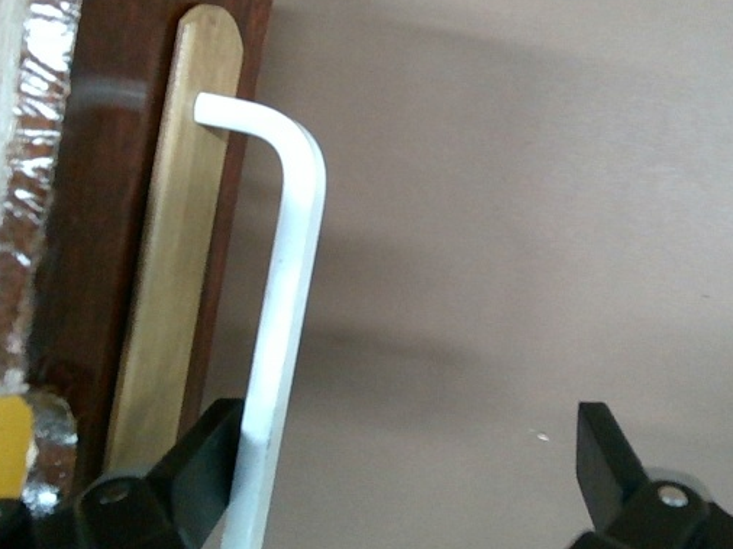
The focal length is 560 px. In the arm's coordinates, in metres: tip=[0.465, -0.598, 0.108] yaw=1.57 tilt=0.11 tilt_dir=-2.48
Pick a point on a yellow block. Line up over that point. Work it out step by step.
Yellow block: pixel (6, 423)
Spot straight below the gripper: (443, 342)
Error right in the image ≈ -0.130 m
Error up in the image ≈ 0.000 m
Image right, in the arm's axes = (cos(yaw), sin(yaw)) = (cos(1.57), sin(1.57)) = (0.001, 1.000)
Image up, in the arm's axes = (-sin(yaw), cos(yaw)) = (-1.000, 0.001)
Move = error right × image right + error up × image up = -0.130 × (0.001, 1.000) + 0.000 × (-1.000, 0.001) = (0.000, -0.130) m
Target = tip + move = (0.465, -0.598) + (0.000, -0.130) = (0.465, -0.728) m
Distance to move = √(0.000² + (-0.130)²) = 0.130 m
Lined up already (within 0.02 m)? 0.130 ≥ 0.02, so no
